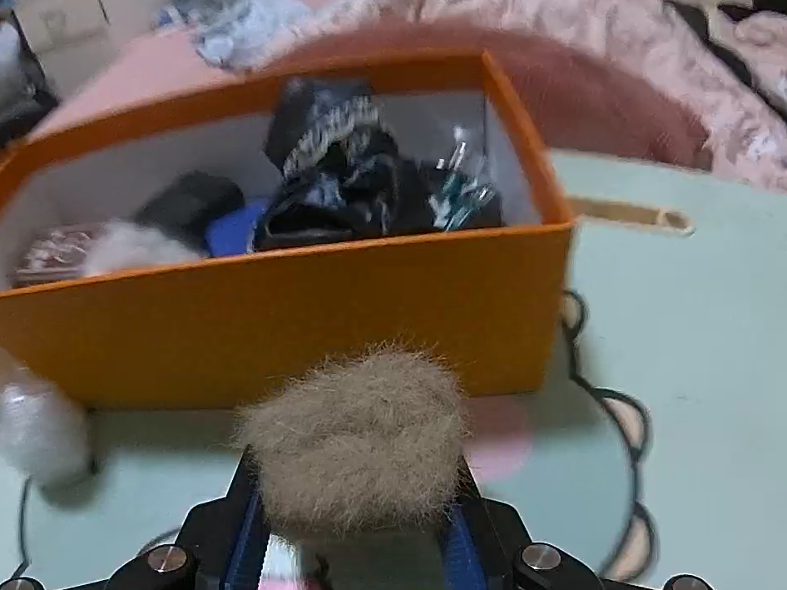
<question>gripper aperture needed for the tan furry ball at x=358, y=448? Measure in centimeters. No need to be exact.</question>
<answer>Just about 4cm.</answer>
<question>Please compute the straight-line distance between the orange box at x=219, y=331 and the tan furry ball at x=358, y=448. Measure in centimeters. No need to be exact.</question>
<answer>Best guess: 6cm.</answer>
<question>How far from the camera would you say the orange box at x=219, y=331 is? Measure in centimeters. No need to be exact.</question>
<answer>Around 13cm.</answer>
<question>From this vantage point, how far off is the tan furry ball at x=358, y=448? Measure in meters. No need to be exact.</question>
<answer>It's 0.10m away.</answer>
